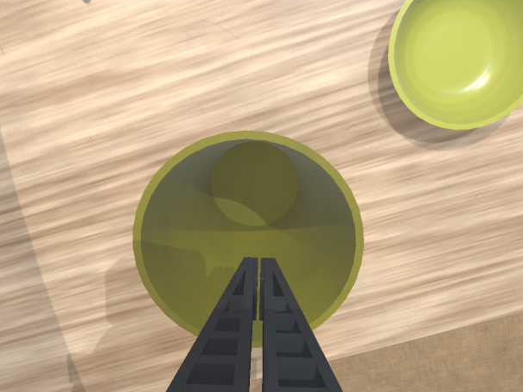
### Must the jaws be moved left so they line up with the bowl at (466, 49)? (yes/no)
No.

### Must the jaws be moved left so they line up with the spot at (34, 88)? (yes/no)
Yes.

### Must the jaws be moved left so they line up with the spot at (101, 201)? (yes/no)
Yes.

### Must the jaws be moved left so they line up with the spot at (44, 250)? (yes/no)
Yes.

### What is the separation between the fingertips and the cup? Use a full sentence.
The cup is located 124 mm from the end effector's fingertips.

### How far above or below the gripper's pointing line is the spot at (34, 88) in the wrist camera image? Use a full sentence.
In the tool frame, the up-or-down offset from the tool line to the spot at (34, 88) is 61 mm up.

### vertical gripper-frame offset to the bowl? Use a full sentence.
In the gripper's frame, the bowl sits relative to its pointing line, up or down, at 83 mm up.

